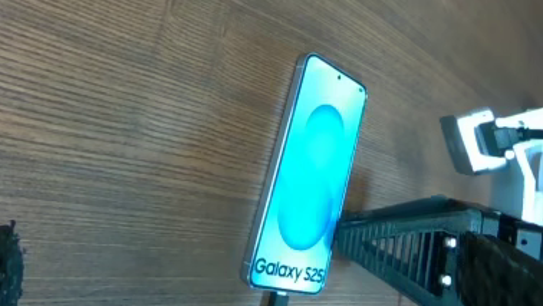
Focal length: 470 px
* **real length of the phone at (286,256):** 14.6 cm.
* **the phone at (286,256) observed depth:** 28.3 cm.
